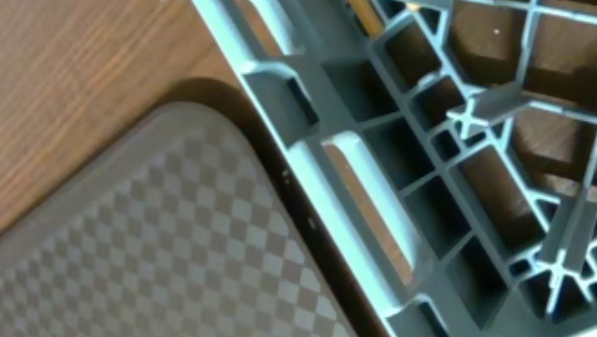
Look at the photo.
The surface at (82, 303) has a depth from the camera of 42.6 centimeters.
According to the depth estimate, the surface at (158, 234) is 37.9 centimeters from the camera.
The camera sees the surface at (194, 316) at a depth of 37.6 centimeters.
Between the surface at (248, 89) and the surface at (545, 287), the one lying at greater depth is the surface at (545, 287).
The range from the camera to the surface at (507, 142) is 24.5 centimeters.
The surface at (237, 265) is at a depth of 35.1 centimeters.
